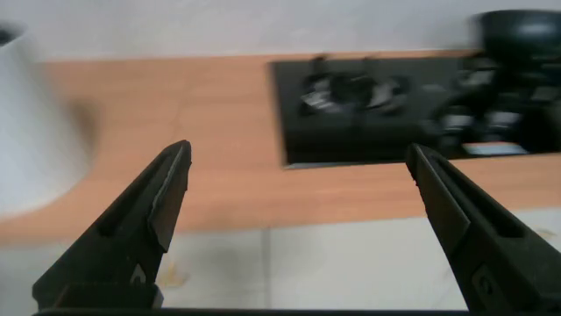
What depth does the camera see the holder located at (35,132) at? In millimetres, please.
The camera is 344 millimetres from the holder located at (35,132).
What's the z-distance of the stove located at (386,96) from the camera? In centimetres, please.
It's roughly 57.8 centimetres from the lens.
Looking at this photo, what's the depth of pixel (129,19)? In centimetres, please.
Roughly 75.0 centimetres from the viewpoint.
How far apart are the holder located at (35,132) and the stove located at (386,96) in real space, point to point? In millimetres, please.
My estimate is 569 millimetres.
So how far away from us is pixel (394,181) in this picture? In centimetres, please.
It's 41.8 centimetres away.
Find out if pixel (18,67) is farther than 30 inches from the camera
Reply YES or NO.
NO
